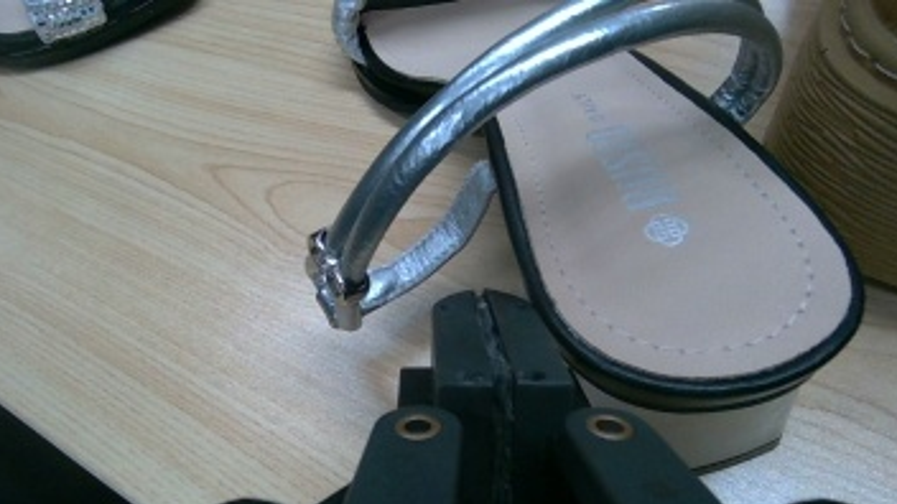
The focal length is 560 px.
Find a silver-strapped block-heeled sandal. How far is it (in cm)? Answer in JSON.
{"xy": [694, 286], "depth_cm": 10.3}
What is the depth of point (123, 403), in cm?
15.5
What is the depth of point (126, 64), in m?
0.25
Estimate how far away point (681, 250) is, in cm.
10.8
